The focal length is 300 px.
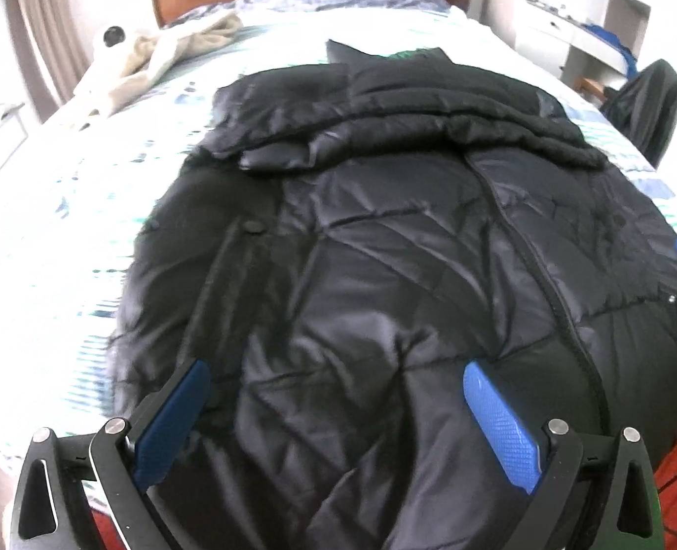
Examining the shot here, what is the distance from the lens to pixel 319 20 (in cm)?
74.6

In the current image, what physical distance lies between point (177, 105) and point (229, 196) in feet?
0.943

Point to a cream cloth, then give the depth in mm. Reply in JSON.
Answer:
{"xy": [174, 51], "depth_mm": 453}

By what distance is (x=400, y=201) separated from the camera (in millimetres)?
194

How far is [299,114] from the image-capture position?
0.737ft

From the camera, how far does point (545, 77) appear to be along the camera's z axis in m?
0.486

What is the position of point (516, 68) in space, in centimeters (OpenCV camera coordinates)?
(43.4, -49.9, 51.4)

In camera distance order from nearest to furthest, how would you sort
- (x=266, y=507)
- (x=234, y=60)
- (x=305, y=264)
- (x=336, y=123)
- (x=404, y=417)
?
(x=266, y=507) → (x=404, y=417) → (x=305, y=264) → (x=336, y=123) → (x=234, y=60)

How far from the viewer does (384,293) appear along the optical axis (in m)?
0.153

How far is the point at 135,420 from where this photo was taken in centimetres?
6.5

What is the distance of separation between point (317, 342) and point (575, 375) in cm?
13.2

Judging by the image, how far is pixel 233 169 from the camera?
0.224m

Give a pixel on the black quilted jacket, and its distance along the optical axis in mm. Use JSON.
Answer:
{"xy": [386, 253], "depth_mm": 171}

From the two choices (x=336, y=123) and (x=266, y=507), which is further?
(x=336, y=123)

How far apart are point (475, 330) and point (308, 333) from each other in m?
0.081

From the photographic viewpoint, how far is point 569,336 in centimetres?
12.2

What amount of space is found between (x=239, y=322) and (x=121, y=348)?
0.064 m

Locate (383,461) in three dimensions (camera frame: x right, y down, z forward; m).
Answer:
(0.018, 0.074, 0.104)

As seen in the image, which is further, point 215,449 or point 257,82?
point 257,82
